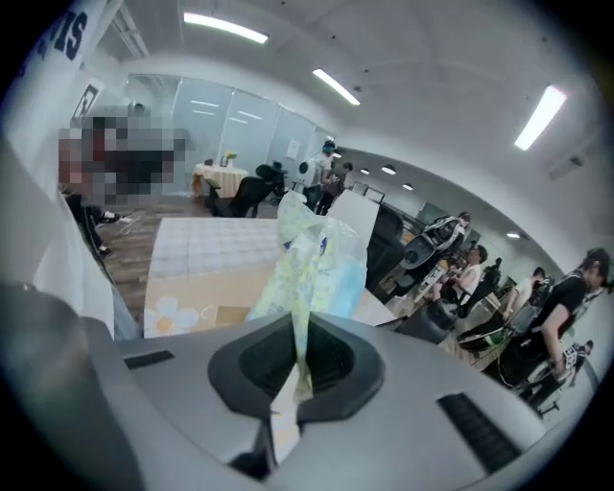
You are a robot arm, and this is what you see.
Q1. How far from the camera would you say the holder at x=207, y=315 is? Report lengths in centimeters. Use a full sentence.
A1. The holder at x=207, y=315 sits 32.1 cm from the camera.

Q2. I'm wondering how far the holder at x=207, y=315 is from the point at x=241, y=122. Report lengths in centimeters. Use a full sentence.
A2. A string stretched from the point at x=241, y=122 to the holder at x=207, y=315 would measure 360.5 cm.

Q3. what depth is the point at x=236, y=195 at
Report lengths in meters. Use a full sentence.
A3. Relative to the camera, the point at x=236, y=195 sits at a depth of 1.371 m.

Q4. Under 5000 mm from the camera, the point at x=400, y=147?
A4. Yes

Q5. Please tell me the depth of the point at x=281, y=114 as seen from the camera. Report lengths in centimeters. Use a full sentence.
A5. The point at x=281, y=114 appears at a camera distance of 271.5 cm.

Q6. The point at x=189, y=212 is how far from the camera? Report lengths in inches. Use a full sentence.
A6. The depth of the point at x=189, y=212 is 83.8 in.

